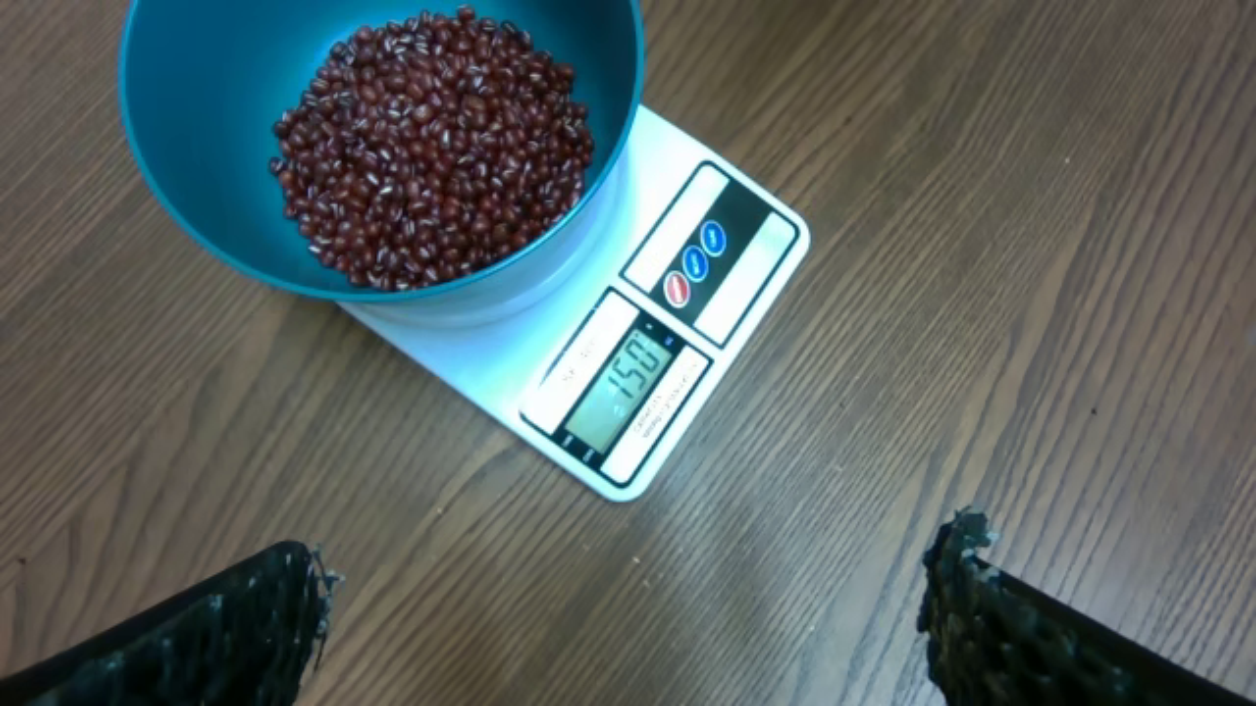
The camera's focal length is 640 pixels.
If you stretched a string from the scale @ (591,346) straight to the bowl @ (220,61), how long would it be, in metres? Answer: 0.173 m
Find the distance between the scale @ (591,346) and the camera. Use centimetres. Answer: 27.0 cm
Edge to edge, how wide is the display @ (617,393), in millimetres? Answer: 21 mm
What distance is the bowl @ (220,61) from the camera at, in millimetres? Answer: 230 mm
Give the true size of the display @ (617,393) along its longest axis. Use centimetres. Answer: 5.1 cm
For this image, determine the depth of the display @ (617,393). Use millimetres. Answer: 269 mm
